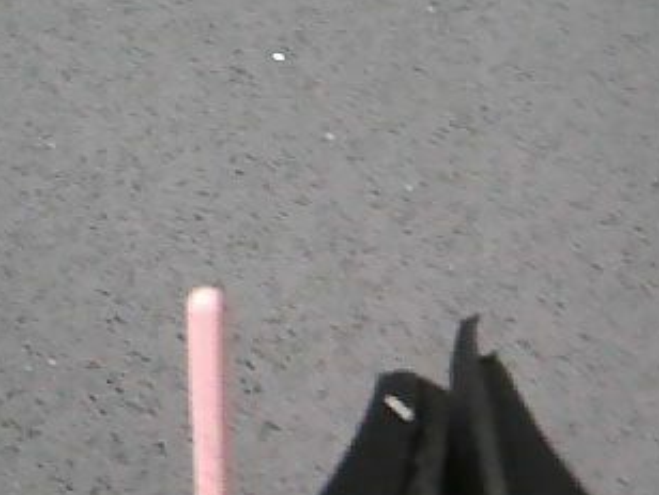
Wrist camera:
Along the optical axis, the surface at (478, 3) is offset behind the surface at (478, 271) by 13 centimeters.
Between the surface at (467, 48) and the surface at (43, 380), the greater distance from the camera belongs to the surface at (467, 48).
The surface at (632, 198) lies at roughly 51 centimeters from the camera.
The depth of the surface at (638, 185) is 51 centimeters.
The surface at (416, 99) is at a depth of 57 centimeters.
